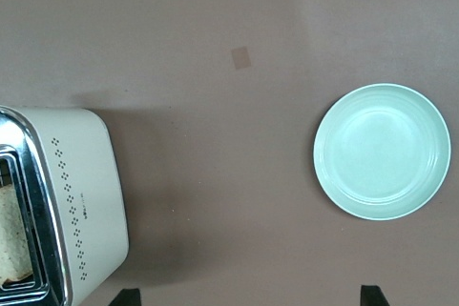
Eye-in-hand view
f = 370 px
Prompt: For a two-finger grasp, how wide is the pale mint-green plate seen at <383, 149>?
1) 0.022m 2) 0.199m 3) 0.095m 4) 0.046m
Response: 2

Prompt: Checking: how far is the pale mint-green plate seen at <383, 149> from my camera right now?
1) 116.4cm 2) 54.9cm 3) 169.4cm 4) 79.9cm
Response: 2

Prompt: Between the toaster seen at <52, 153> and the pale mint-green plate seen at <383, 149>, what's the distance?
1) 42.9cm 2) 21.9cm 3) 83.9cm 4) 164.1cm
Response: 1

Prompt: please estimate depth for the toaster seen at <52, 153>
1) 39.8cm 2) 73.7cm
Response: 1

